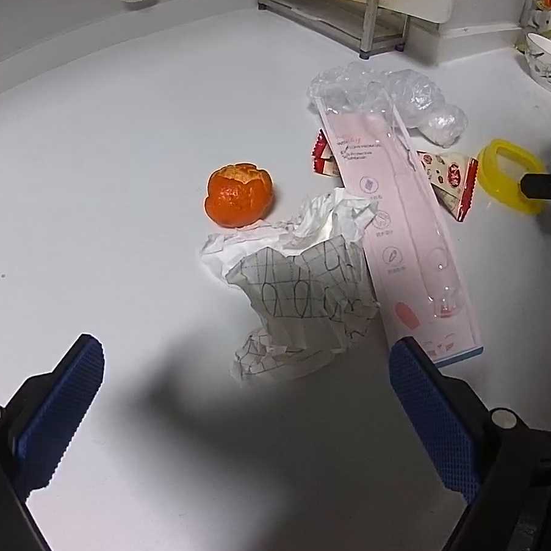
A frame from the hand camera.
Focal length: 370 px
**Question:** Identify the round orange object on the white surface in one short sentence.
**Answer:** It is a mandarin whose peel has been torn open.

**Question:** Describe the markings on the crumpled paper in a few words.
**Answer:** Dark grid lines with hand-drawn oval loops

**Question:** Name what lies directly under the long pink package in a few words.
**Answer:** A red and cream snack wrapper

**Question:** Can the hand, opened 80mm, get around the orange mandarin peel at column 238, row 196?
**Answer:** yes

